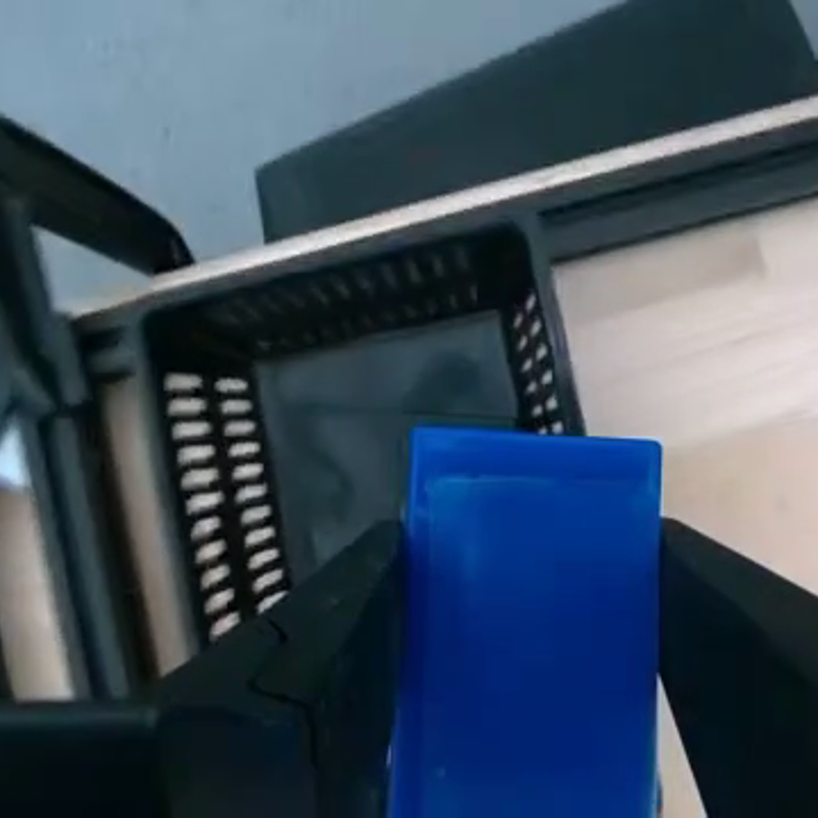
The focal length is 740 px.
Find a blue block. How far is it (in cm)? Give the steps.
Position in the image: (532, 530)
Opposite edges: (408, 623), (658, 627)
Apparent size = sqrt((658 - 408)^2 + (627 - 623)^2) = 250 px
Actual size: about 3.2 cm
Depth = focal length * actual size / apparent size = 740 * 3.2 / 250 = 9.5 cm
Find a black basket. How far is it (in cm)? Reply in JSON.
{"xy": [391, 337], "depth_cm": 23.8}
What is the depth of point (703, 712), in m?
0.086
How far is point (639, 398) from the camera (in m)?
0.229
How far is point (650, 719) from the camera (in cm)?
9.2
